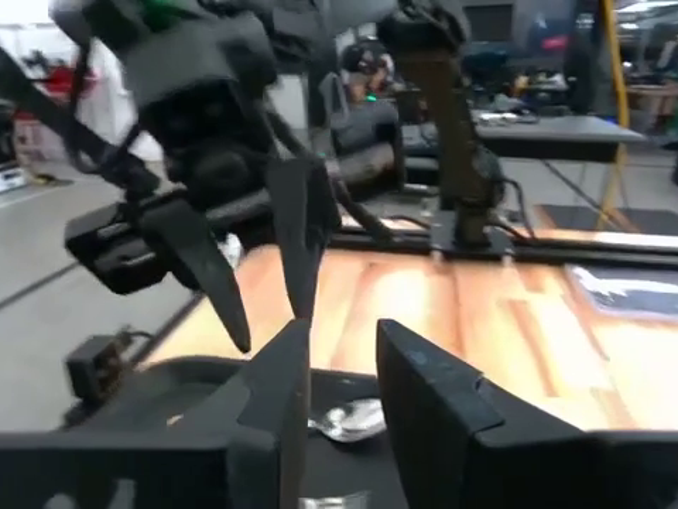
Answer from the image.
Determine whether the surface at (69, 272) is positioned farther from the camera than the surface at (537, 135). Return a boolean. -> true
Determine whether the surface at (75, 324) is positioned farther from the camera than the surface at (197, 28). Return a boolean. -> true
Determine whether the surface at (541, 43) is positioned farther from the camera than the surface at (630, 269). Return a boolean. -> true
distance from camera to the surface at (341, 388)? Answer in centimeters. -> About 42.7 centimetres from the camera.
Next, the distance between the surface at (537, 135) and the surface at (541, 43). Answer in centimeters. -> Roughly 21.7 centimetres in a straight line.
